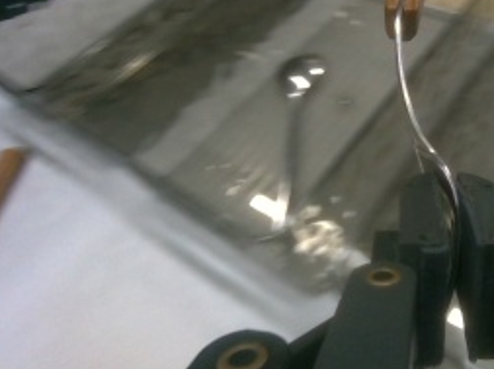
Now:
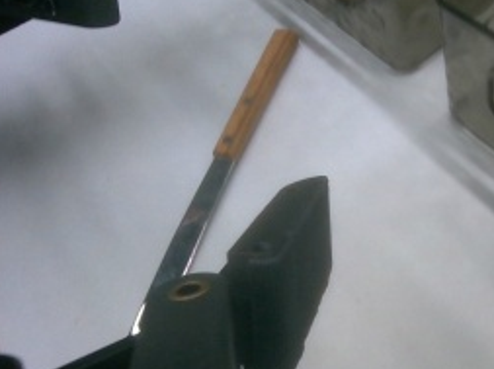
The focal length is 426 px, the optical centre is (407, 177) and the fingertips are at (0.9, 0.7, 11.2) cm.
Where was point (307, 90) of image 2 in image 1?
[34, 198]
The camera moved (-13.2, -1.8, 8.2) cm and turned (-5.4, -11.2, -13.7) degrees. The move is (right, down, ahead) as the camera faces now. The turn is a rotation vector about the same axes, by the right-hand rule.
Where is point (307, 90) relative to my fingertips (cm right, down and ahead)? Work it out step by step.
Match in image 1: (34, 198)
Lens distortion: small
With the camera's turn undone = (34, 198) rotated by (5.4, 11.2, 13.7) degrees = (167, 89)
Shift in x = 167 − 307 = -140 px
Pixels from centre = 167 − 407 = -240 px
Depth = (focal length × move right − pixels from centre × move ahead) / shift = (426 × (-13.2) − (-240) × 8.2) / (-140) = (-5623.2 − (-1968)) / (-140) = -3655.2 / (-140) = 26.1 cm
Right of the camera = (x − centre x) × depth / focal length = (307 − 407) × 26.1 / 426 = -6.1 cm
Down from the camera = (y − centre y) × depth / focal length = (90 − 177) × 26.1 / 426 = -5.3 cm
Offset = (right, down, depth) − fingertips = (-6.1, -5.3, 26.1) − (0.9, 0.7, 11.2) = (-7.0, -6.0, 14.9) cm
Would the fingertips close on that exact spot? no
